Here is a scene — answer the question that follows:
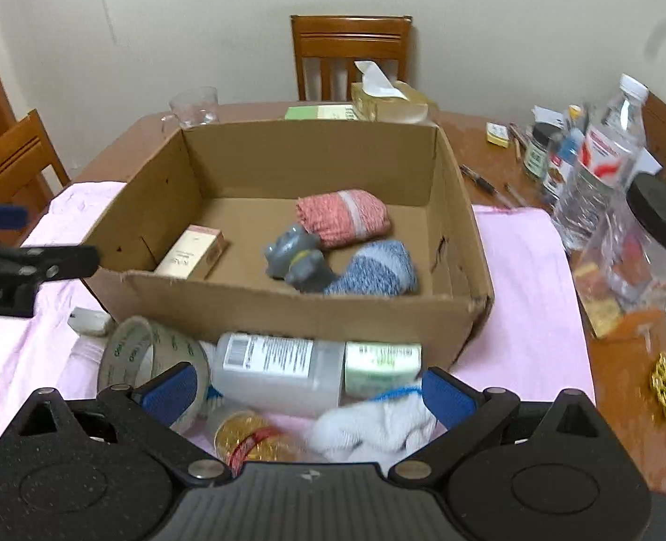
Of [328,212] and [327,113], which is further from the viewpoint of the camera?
[327,113]

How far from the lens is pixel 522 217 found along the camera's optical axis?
1.242ft

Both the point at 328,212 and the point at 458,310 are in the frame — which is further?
the point at 328,212

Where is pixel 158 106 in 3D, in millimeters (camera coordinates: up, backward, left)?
(698, -1219, 714)

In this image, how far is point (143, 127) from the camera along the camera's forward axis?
25.00 inches

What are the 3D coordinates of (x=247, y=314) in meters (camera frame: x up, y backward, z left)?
(-0.026, -0.206, 0.051)

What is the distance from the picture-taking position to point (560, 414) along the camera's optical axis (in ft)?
0.227

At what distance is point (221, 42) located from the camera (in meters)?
1.015

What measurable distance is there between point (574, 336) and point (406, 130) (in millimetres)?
260

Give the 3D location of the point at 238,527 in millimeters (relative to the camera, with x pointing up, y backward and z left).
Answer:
(-37, -39, 13)

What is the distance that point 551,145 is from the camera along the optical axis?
37.4cm

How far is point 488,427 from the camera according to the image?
0.228 feet

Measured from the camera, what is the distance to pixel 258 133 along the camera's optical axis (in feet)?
1.141

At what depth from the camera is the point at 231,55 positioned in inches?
41.48

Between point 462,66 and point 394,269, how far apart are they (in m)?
1.044

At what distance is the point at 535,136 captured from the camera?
1.380ft

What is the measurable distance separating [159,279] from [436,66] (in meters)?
1.151

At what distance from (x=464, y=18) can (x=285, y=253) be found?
1.067 m

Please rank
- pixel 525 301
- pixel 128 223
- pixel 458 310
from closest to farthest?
pixel 458 310 < pixel 128 223 < pixel 525 301

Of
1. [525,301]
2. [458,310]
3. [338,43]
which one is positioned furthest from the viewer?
[338,43]

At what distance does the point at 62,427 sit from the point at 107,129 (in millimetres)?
1765

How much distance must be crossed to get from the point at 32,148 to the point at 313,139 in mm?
751

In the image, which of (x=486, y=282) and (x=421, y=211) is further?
(x=421, y=211)
